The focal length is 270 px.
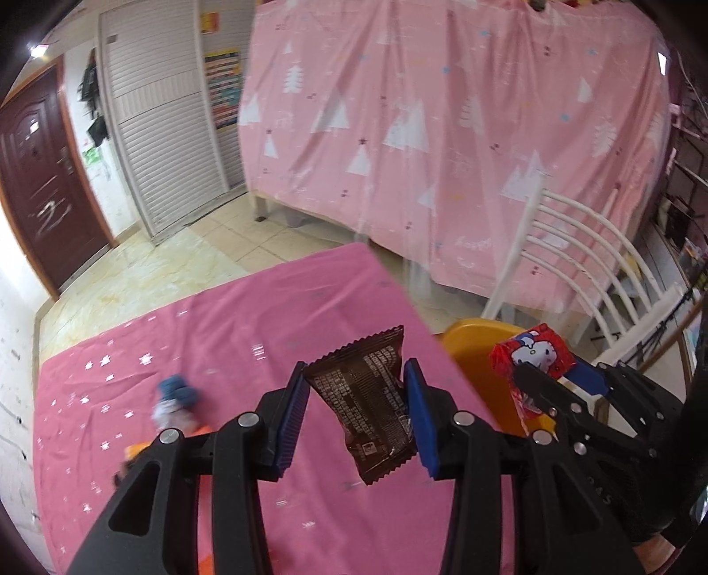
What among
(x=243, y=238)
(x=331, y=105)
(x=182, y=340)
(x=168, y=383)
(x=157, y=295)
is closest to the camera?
(x=168, y=383)

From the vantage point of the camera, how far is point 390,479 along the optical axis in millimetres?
175

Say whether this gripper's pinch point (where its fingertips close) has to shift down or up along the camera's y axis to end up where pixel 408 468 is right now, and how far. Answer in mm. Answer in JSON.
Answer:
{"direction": "down", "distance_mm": 95}

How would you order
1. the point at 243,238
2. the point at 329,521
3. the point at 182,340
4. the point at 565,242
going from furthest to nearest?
the point at 243,238 > the point at 565,242 > the point at 182,340 > the point at 329,521

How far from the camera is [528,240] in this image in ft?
1.558

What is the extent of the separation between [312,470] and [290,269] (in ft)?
0.760

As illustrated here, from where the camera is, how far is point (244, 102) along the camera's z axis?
1.209m

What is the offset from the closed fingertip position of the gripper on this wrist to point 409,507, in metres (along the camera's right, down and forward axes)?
(0.040, 0.120, 0.028)

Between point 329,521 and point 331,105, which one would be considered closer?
point 329,521

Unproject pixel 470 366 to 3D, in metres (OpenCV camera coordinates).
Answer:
(0.223, 0.126, 0.487)

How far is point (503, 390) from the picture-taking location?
1.560ft

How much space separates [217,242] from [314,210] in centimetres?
80.2

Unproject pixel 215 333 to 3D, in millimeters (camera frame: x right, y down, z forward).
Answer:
(-152, 35, 266)

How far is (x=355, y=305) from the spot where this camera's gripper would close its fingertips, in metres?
0.163

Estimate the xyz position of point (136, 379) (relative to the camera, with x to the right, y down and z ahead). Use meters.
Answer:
(-0.243, 0.087, 0.219)

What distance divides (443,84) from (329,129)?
1.903 ft

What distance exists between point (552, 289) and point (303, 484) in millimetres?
1018

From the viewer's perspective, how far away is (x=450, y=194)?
938mm

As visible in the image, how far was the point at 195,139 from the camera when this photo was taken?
5.005ft

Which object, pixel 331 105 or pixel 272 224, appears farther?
pixel 272 224

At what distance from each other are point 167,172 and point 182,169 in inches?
5.16

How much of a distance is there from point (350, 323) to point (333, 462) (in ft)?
0.454

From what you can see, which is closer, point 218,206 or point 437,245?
point 437,245

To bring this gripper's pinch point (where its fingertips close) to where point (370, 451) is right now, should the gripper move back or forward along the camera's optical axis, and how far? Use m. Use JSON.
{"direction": "back", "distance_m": 0.022}

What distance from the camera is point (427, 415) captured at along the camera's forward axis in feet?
0.272

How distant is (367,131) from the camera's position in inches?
39.59

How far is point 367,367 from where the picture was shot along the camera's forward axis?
115 mm
